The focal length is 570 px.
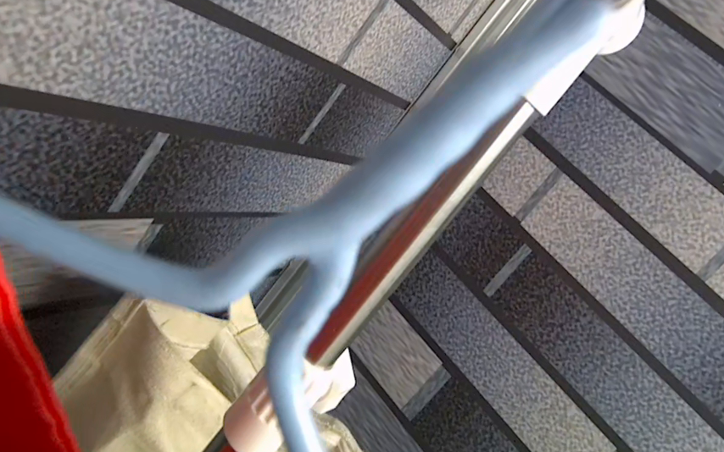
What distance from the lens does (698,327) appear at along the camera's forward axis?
0.576 meters

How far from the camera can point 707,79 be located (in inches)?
22.12

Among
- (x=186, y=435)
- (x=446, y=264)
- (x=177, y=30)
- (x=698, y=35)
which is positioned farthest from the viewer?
(x=446, y=264)

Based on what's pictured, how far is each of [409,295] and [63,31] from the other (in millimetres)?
498

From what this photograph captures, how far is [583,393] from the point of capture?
626mm

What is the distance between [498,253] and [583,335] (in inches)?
4.75

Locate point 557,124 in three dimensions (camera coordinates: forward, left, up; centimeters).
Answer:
(62.8, -21.9, 10.8)

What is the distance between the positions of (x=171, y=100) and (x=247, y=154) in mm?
121

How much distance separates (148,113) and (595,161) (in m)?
0.457

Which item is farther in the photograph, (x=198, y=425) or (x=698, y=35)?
(x=698, y=35)

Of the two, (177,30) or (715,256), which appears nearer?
(177,30)

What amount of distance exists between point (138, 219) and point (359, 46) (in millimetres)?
235

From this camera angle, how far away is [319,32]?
456mm

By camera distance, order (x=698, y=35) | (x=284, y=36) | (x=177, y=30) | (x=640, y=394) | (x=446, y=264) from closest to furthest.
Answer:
(x=177, y=30), (x=284, y=36), (x=698, y=35), (x=640, y=394), (x=446, y=264)

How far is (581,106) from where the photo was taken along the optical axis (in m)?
0.616

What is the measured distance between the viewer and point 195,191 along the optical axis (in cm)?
49.0

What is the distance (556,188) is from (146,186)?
42.7cm

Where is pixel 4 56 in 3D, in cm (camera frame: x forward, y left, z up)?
(28.2, 17.7, 8.0)

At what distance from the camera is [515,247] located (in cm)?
65.2

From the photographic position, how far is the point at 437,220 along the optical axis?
21.6cm

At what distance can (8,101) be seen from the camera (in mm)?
301

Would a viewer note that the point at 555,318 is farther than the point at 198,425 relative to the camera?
Yes

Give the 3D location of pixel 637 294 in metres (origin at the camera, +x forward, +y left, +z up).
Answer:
(0.599, -0.289, -0.065)
